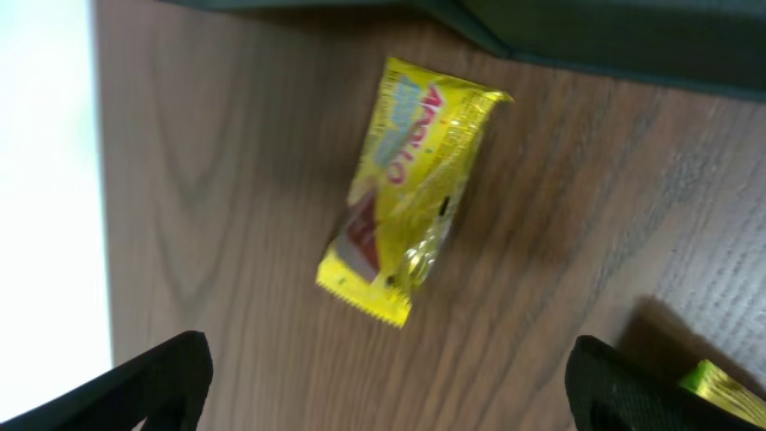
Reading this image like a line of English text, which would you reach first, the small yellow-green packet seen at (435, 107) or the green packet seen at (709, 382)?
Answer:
the small yellow-green packet
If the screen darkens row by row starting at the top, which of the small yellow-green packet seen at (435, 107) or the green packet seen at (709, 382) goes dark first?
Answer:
the small yellow-green packet
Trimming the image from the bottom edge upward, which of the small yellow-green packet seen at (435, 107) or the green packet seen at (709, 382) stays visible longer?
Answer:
the small yellow-green packet
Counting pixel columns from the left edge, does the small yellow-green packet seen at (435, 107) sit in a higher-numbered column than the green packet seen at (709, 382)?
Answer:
no
